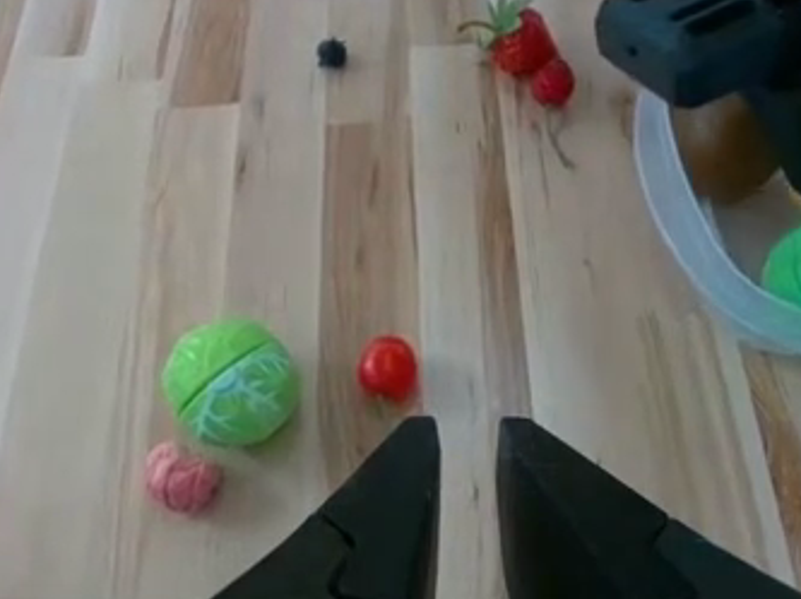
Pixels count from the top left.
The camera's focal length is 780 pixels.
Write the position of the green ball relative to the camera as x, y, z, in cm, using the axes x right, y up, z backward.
(-6.5, -2.2, -27.9)

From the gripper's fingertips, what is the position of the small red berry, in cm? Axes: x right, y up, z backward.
(-1.9, 0.2, -19.1)

